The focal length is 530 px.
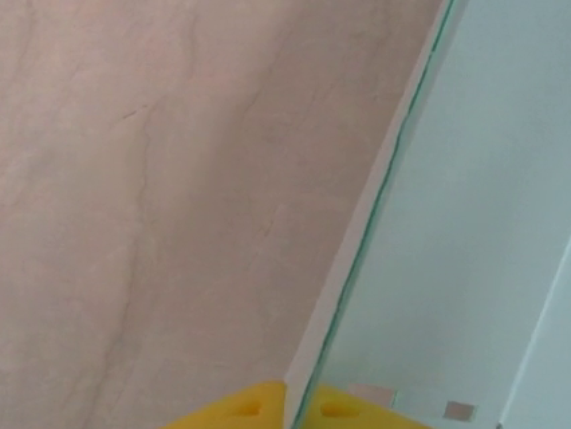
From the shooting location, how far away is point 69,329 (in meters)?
0.283

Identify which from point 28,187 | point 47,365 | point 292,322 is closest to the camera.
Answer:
point 292,322

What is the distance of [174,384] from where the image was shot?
9.97 inches

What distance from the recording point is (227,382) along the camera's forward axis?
24.4cm

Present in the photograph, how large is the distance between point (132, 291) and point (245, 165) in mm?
89

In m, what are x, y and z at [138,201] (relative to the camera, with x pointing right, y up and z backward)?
(-0.080, 0.007, -0.287)

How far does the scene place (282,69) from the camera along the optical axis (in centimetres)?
27.4

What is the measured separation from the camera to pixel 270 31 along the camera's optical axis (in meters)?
0.283

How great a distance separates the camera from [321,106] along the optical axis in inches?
10.27

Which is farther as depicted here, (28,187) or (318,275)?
(28,187)

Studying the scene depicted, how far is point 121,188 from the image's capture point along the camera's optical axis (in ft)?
0.963

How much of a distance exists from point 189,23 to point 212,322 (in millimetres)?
172

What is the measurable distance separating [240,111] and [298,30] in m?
0.053

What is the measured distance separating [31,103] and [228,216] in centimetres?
16.8

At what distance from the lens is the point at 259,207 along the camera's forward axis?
0.852 feet

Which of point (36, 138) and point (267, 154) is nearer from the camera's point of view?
point (267, 154)

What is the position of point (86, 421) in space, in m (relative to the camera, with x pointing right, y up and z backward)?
(-0.101, -0.105, -0.266)
